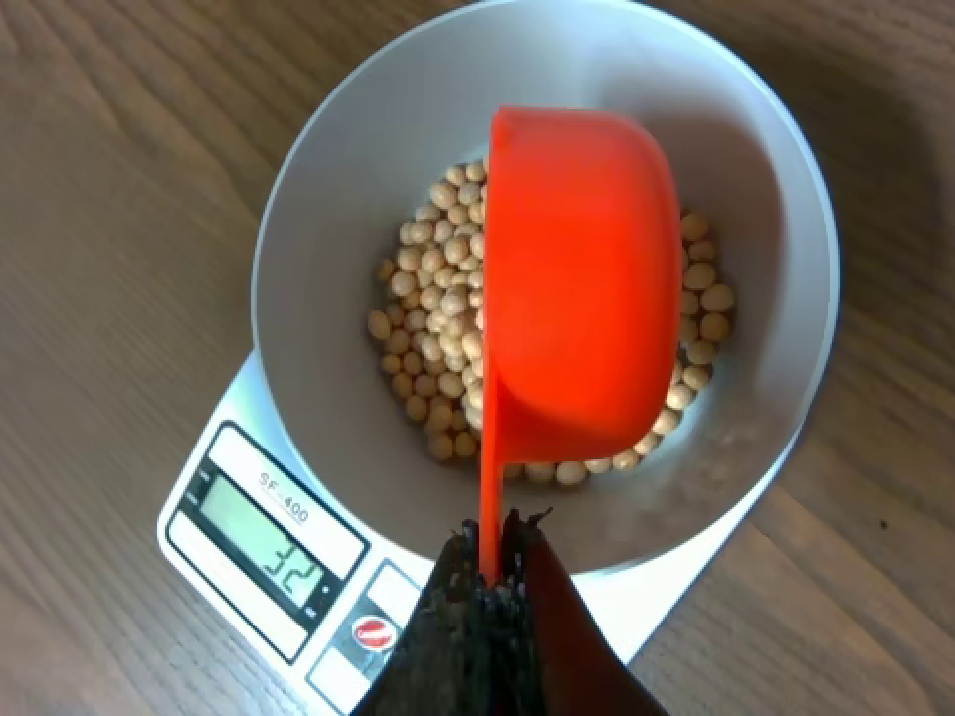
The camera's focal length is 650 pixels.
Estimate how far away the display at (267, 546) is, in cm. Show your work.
Real span ≈ 5.0 cm
Endpoints: (209, 489), (311, 589)
Span in pixels = sqrt((311 - 209)^2 + (589 - 489)^2) = 143 px
Distance = focal length * real span / span in pixels = 650 * 5.0 / 143 = 22.7 cm
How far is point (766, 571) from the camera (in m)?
0.190
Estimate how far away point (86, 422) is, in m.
0.266
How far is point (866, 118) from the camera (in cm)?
18.9
